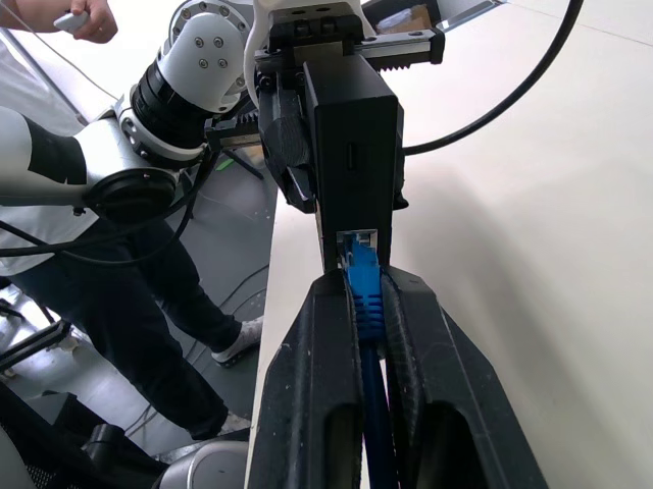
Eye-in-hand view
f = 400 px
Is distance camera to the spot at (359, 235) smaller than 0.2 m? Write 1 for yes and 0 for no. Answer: 1
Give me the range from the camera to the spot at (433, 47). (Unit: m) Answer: 0.145 m
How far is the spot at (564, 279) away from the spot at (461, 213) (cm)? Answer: 9.3 cm
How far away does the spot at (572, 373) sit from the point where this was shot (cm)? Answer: 18.6 cm
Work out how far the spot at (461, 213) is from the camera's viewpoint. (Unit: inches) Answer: 11.7 in
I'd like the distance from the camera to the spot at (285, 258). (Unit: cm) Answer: 35.7 cm
